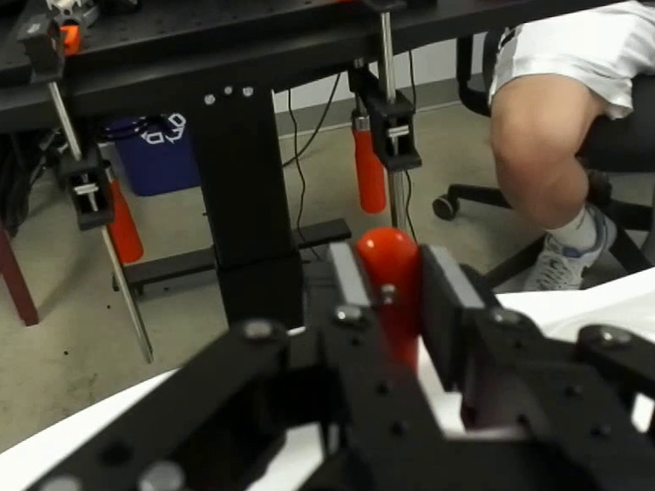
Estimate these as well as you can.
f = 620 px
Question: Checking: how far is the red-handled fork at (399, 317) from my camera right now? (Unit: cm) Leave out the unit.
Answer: 17.0

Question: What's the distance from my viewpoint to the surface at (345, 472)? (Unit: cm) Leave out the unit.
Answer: 9.2

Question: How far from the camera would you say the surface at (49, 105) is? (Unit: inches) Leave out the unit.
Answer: 14.0

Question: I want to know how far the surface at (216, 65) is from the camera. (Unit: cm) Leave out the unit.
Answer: 37.3

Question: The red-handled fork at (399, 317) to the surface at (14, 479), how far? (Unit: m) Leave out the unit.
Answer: 0.237

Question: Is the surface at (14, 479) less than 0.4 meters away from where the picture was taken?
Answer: Yep.

